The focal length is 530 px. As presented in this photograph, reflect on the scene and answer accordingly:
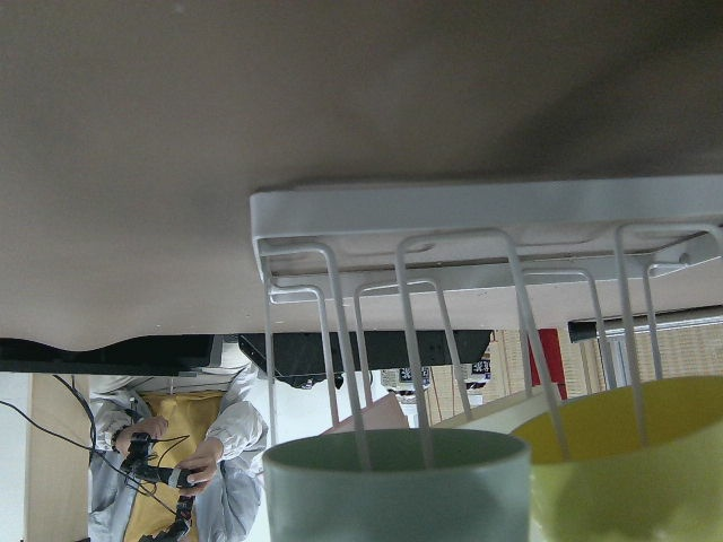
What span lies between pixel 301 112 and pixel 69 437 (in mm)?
1000

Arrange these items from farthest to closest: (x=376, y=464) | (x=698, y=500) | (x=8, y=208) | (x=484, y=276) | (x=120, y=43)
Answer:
(x=484, y=276), (x=376, y=464), (x=8, y=208), (x=698, y=500), (x=120, y=43)

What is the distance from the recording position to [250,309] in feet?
1.274

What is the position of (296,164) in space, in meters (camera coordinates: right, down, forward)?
(-0.018, -0.030, 0.145)

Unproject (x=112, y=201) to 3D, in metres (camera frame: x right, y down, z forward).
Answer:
(-0.076, -0.022, 0.160)

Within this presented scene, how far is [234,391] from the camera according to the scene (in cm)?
156.3

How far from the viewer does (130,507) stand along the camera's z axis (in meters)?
1.415

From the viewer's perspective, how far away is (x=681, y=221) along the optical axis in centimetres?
20.2

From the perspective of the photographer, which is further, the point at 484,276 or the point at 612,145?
the point at 484,276

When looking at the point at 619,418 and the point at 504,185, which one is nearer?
the point at 504,185

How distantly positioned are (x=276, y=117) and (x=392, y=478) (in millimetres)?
84

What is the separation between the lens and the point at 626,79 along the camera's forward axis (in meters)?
0.116

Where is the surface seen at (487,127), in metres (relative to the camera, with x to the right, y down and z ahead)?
(0.032, -0.037, 0.133)

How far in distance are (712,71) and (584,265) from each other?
7.74 inches

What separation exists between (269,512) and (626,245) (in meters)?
0.230

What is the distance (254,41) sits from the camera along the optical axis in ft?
0.306

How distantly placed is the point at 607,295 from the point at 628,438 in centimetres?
32.5

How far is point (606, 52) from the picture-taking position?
105 millimetres

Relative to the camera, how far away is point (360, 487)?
11.5 centimetres

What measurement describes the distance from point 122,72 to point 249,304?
0.275m

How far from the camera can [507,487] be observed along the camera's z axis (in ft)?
0.398

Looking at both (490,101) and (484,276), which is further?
(484,276)

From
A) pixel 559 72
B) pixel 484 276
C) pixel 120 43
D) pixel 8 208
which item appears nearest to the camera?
pixel 120 43
